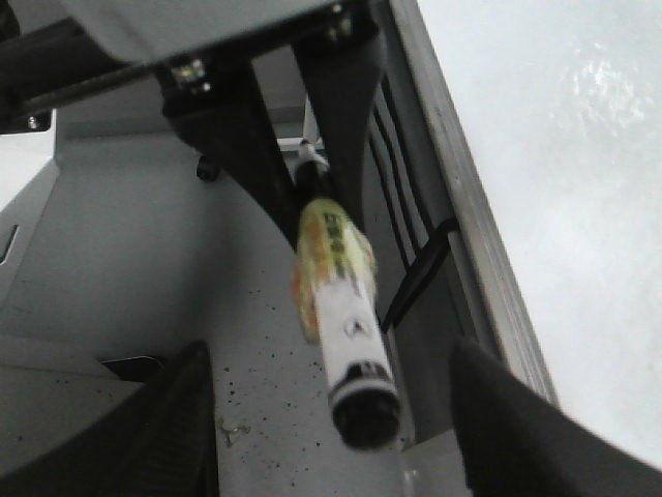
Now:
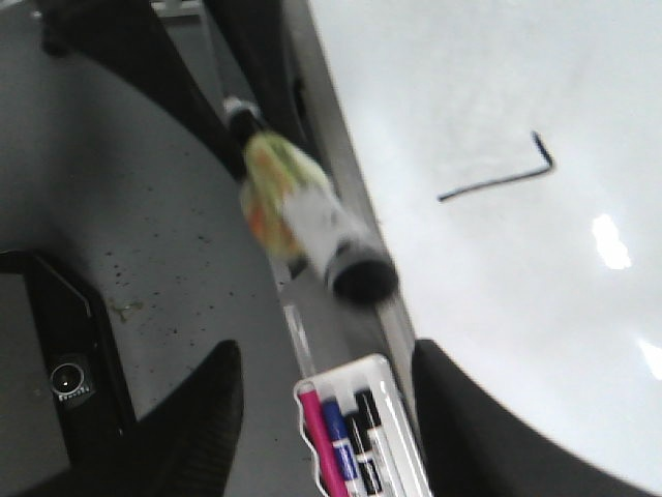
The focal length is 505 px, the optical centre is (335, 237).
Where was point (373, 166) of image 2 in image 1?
[562, 353]
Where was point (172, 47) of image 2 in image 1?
moved
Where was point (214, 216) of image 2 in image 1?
hidden
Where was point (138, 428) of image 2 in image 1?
on the gripper
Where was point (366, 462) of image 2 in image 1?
out of view
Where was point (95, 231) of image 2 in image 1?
[218, 345]
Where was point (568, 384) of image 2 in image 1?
out of view
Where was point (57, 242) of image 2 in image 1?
[182, 353]
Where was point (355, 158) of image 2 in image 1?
[536, 340]
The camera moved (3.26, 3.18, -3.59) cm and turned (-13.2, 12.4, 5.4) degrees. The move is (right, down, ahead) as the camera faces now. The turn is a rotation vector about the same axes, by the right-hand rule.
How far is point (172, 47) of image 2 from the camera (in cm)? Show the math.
Match in image 1: it moved, so can't triangulate
Depth by eye: about 13.2 cm
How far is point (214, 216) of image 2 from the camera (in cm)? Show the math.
Match in image 1: hidden, so can't triangulate
Depth by eye: about 114.2 cm
